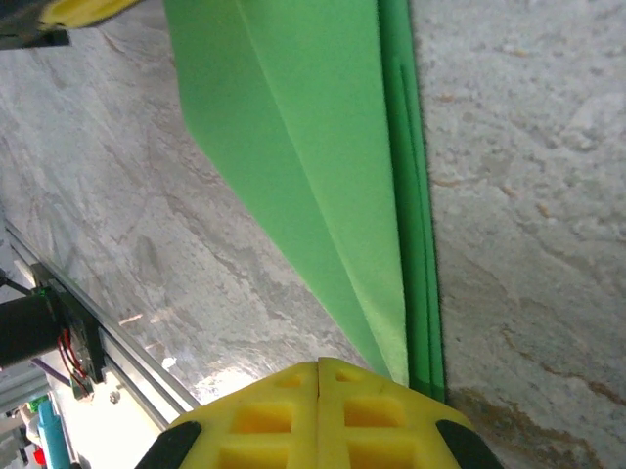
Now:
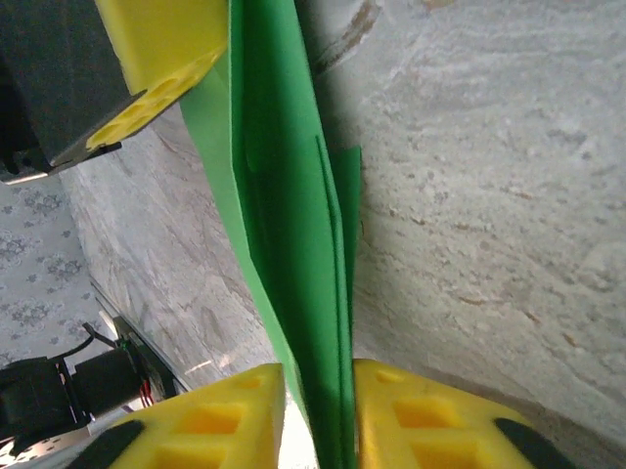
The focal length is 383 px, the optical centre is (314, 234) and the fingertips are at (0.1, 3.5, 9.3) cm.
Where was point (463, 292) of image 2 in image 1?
[437, 174]
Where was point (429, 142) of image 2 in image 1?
[422, 3]
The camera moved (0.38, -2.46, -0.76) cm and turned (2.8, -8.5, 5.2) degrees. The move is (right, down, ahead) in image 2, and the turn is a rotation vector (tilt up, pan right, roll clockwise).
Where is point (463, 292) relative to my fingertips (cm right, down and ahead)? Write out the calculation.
Match in image 1: (437, 174)
Lens distortion: small
Without the rotation = (437, 174) rotated by (-2.8, 8.5, -5.2) degrees = (496, 176)
Parallax in y = 176 - 292 = -116 px
Pixels from centre = 176 - 234 = -58 px
Depth = (focal length · move down - pixels from centre · move ahead) / parallax = (383 · (-2.46) - (-58) · (-0.76)) / (-116) = (-942.18 - 44.08) / (-116) = -986.26 / (-116) = 8.5 cm
Right of the camera = (x - centre x) · depth / focal length = (463 - 314) · 8.5 / 383 = 3.3 cm
Down from the camera = (y - centre y) · depth / focal length = (292 - 234) · 8.5 / 383 = 1.3 cm
From the fingertips = (right, down, depth) - fingertips = (3.3, 1.3, 8.5) - (0.1, 3.5, 9.3) = (3.2, -2.2, -0.8) cm
Is that point where the fingertips would close? no
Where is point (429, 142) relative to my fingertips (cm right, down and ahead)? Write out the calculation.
Match in image 1: (422, 3)
Lens distortion: small
Without the rotation = (422, 3) rotated by (-2.8, 8.5, -5.2) degrees = (461, 6)
Parallax in y = 6 - 142 = -136 px
Pixels from centre = 6 - 234 = -228 px
Depth = (focal length · move down - pixels from centre · move ahead) / parallax = (383 · (-2.46) - (-228) · (-0.76)) / (-136) = (-942.18 - 173.28) / (-136) = -1115.46 / (-136) = 8.2 cm
Right of the camera = (x - centre x) · depth / focal length = (429 - 314) · 8.2 / 383 = 2.5 cm
Down from the camera = (y - centre y) · depth / focal length = (142 - 234) · 8.2 / 383 = -2.0 cm
From the fingertips = (right, down, depth) - fingertips = (2.5, -2.0, 8.2) - (0.1, 3.5, 9.3) = (2.4, -5.5, -1.1) cm
Is that point where the fingertips would close? no
